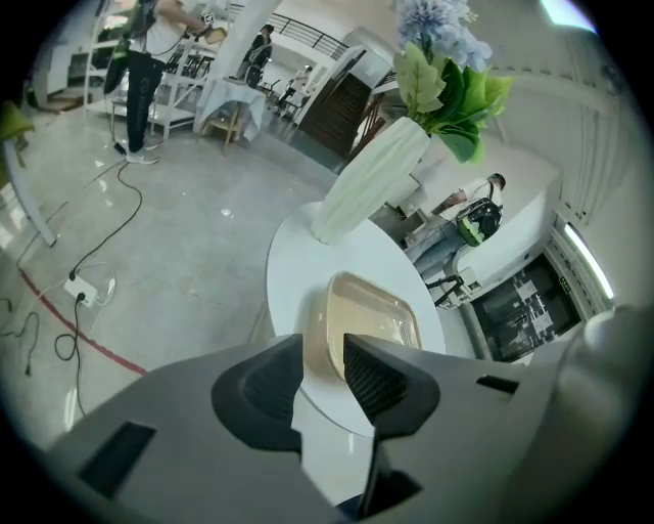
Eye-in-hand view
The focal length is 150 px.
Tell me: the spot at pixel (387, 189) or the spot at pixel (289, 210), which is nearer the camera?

spot at pixel (387, 189)

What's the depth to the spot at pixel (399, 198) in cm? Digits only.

288.1

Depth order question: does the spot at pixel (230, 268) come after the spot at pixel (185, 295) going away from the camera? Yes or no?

Yes.

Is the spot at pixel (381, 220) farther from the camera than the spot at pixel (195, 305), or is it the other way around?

spot at pixel (381, 220)

